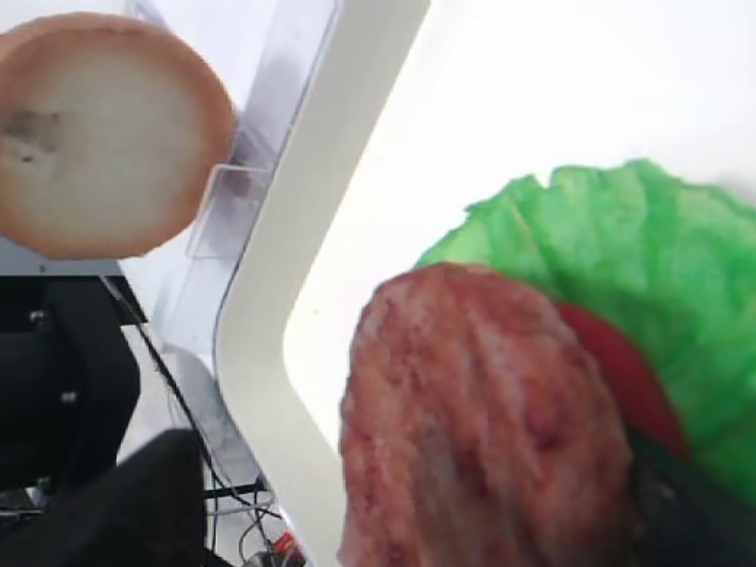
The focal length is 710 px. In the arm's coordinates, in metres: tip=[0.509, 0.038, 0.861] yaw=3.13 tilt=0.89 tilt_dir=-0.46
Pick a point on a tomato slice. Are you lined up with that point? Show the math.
Tomato slice: pixel (646, 407)
Going straight down, the gripper lands at: (410, 470)
Error right in the image ≈ 0.024 m
Error up in the image ≈ 0.011 m
Image right, in the arm's axes = (cos(yaw), sin(yaw)) = (cos(3.13), sin(3.13)) = (-1.000, 0.012)
Image up, in the arm's axes = (-sin(yaw), cos(yaw)) = (-0.012, -1.000)
Move = error right · image right + error up · image up = 0.024 · (-1.000, 0.012) + 0.011 · (-0.012, -1.000) = (-0.024, -0.011) m
New position = tip + move = (0.509, 0.038) + (-0.024, -0.011) = (0.485, 0.027) m
Length of the move = √((-0.024)² + (-0.011)²) = 0.026 m
Lined up (within 0.02 m)? 0.026 ≥ 0.02, so no
